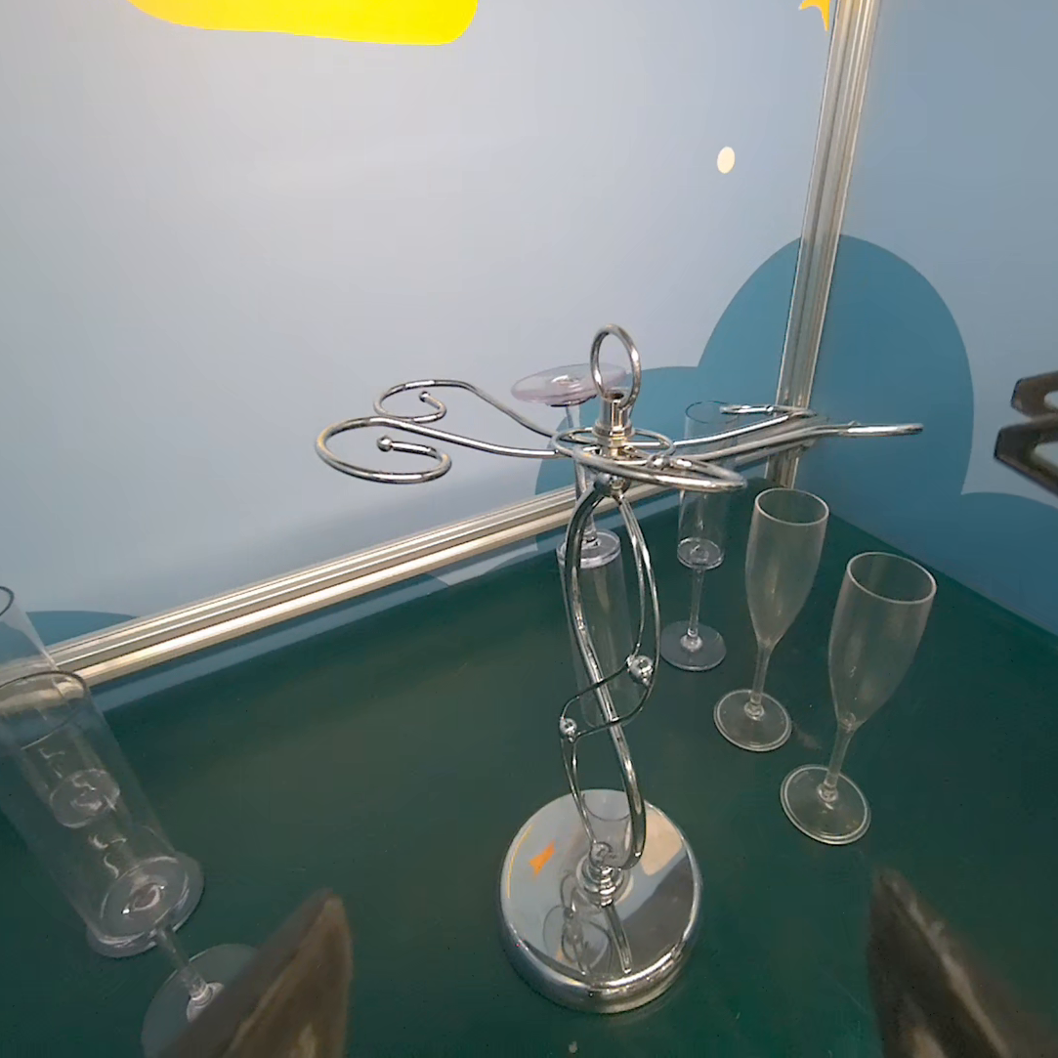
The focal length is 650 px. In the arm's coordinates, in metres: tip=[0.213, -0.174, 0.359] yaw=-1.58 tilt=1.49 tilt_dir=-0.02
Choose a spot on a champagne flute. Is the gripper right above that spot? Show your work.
Champagne flute: at (884, 600)
Going straight down, the gripper lands: below the image
Gap right in the image ≈ 0.185 m
Gap up in the image ≈ 0.267 m
Image right, in the arm's axes = (cos(yaw), sin(yaw)) = (cos(-1.58), sin(-1.58)) = (-0.009, -1.000)
Image up, in the arm's axes = (-sin(yaw), cos(yaw)) = (1.000, -0.009)
Move = gap right × image right + gap up × image up = 0.185 × (-0.009, -1.000) + 0.267 × (1.000, -0.009) = (0.265, -0.187) m
Target = tip + move = (0.213, -0.174) + (0.265, -0.187) = (0.478, -0.361) m
Distance to move = √(0.265² + (-0.187)²) = 0.324 m
Lined up (within 0.02 m)? 0.324 ≥ 0.02, so no
